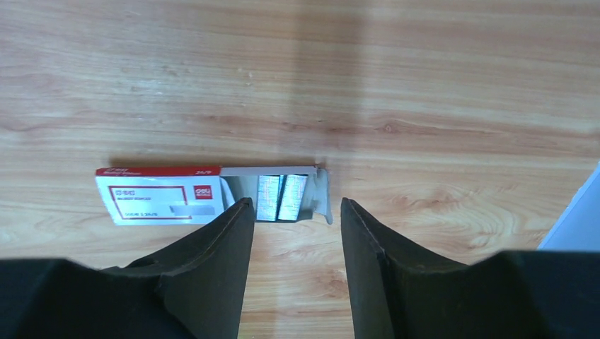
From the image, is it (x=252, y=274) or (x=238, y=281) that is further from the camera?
(x=252, y=274)

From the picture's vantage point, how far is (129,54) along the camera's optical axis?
145mm

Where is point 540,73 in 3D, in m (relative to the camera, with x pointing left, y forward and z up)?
(-0.131, 0.162, 0.051)

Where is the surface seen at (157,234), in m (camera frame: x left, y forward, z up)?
(0.097, 0.210, -0.047)

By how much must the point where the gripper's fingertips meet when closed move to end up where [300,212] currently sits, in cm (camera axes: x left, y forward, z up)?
(-0.8, 4.4, -1.0)

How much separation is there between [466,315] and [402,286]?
0.016 m

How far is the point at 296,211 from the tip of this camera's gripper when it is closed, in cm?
4.5

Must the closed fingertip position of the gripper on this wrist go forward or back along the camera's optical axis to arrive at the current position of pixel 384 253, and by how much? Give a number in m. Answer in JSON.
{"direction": "back", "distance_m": 0.072}

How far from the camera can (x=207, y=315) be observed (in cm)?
7.4

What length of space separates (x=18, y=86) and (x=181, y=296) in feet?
0.530

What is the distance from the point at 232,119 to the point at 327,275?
0.492 ft

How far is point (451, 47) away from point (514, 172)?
0.337ft

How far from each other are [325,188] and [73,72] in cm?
14.6

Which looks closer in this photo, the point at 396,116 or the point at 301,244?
the point at 396,116

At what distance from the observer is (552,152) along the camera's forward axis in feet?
0.629

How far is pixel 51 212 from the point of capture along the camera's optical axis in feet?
0.636

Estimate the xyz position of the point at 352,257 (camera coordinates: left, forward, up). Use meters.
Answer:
(-0.020, 0.112, -0.033)

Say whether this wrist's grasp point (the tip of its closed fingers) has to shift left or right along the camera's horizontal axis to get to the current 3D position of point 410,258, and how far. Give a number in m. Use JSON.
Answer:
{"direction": "right", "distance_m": 0.033}

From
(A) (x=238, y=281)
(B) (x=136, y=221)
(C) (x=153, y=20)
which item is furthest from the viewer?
(B) (x=136, y=221)

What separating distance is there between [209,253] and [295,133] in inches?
4.11

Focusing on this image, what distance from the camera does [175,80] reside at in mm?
153

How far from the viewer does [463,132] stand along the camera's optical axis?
17.9 cm

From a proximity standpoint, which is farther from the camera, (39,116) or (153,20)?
(39,116)

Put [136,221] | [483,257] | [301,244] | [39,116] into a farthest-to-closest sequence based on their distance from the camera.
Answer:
[483,257]
[301,244]
[136,221]
[39,116]

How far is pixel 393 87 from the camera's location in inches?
6.36

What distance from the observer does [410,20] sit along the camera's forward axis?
14.4cm

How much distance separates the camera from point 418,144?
0.597ft
